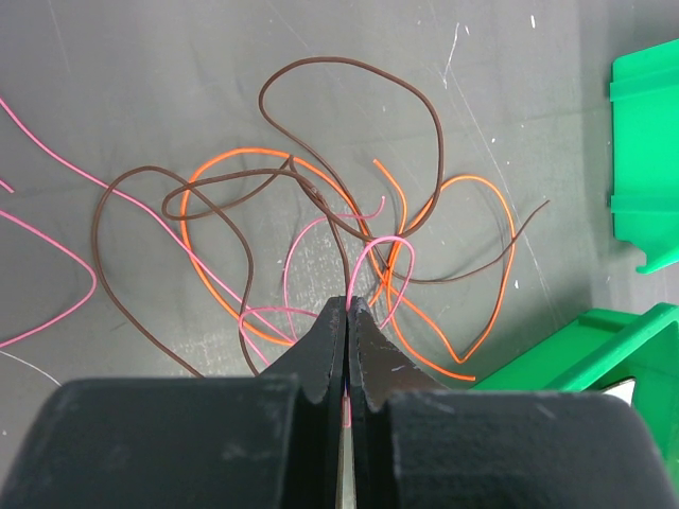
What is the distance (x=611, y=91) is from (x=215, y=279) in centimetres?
33.1

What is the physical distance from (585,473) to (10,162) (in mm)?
216

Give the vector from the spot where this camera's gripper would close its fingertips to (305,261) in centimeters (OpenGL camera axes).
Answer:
(-2.3, 1.6, -8.2)

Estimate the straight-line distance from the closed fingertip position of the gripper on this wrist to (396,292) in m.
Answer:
0.114

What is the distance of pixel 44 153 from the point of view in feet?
0.570

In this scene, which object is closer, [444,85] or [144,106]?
[144,106]

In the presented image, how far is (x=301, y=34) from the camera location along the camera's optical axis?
0.216 m

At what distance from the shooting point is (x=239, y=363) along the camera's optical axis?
0.220 metres

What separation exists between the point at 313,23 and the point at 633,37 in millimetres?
286

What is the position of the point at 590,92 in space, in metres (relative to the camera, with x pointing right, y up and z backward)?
(0.192, 0.127, -0.321)

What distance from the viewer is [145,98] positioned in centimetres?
18.8

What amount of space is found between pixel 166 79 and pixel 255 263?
0.319 feet

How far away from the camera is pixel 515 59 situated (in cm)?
28.2

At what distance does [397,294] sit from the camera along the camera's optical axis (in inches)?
10.20

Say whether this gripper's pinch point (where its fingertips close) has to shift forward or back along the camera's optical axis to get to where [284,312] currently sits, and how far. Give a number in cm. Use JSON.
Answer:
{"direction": "forward", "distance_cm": 7.9}

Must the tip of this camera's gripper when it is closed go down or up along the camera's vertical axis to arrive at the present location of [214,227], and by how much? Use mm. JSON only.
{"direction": "up", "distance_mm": 33}

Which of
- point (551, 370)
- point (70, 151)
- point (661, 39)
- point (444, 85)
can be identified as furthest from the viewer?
point (661, 39)

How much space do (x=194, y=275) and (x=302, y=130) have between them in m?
0.094

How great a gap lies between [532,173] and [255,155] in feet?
0.668

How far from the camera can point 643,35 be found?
342mm

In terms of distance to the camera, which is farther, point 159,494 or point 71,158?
point 71,158

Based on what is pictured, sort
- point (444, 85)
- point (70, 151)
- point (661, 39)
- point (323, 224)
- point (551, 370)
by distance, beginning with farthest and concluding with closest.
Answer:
point (661, 39) > point (551, 370) > point (444, 85) > point (323, 224) > point (70, 151)

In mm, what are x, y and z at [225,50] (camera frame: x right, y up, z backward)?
(-58, 100, -201)

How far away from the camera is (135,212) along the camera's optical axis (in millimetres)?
191

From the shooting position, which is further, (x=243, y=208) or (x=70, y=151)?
(x=243, y=208)

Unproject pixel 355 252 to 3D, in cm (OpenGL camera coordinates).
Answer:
(0.6, 0.1, -24.4)

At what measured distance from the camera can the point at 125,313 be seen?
0.634 ft
